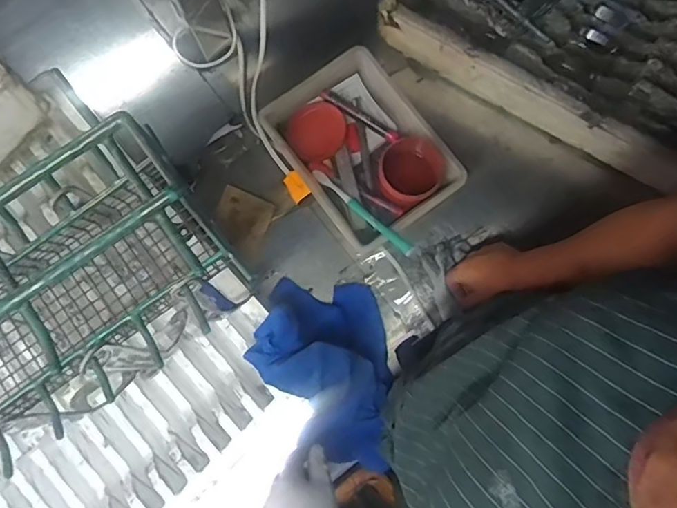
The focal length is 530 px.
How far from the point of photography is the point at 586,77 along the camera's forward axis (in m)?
0.699

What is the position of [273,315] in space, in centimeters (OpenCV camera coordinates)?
(-7.8, 7.4, 63.1)

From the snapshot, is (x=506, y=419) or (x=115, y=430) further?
(x=115, y=430)

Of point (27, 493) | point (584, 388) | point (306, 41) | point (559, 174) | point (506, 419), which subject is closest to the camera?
point (584, 388)

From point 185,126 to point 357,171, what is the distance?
26.3 centimetres

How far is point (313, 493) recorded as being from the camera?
513 mm

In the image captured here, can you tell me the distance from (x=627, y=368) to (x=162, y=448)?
540 millimetres

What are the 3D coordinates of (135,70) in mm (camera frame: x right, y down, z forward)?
(-300, -271, 772)

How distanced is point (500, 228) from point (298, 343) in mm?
322

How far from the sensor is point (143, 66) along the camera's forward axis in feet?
2.535

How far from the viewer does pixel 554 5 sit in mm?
708

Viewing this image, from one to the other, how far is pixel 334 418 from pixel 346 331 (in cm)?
11.2

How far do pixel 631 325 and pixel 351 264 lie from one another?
46.3cm

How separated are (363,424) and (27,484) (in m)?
0.414

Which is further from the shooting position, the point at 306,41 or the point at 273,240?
the point at 306,41

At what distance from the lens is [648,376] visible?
26.5 cm

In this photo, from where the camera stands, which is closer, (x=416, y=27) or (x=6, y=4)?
(x=416, y=27)

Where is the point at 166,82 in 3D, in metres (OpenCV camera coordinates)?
(-0.254, -0.253, 0.771)

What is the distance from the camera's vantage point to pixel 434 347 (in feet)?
1.607

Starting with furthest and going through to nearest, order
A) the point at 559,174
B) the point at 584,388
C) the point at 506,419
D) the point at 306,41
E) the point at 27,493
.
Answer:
1. the point at 306,41
2. the point at 559,174
3. the point at 27,493
4. the point at 506,419
5. the point at 584,388

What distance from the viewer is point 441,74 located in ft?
2.451

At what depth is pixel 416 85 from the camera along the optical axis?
2.555ft

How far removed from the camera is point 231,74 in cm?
76.6
